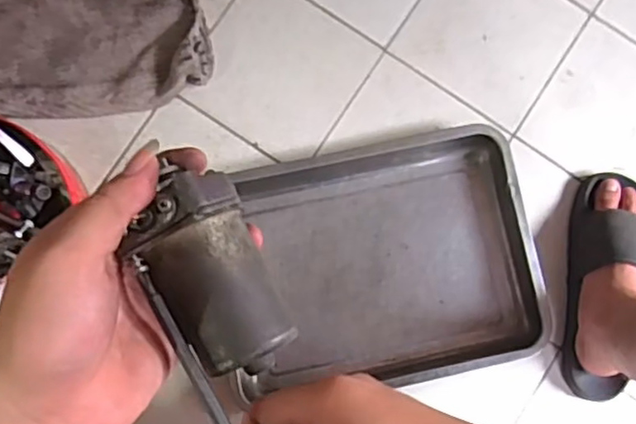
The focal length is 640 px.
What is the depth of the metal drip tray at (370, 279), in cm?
78.7
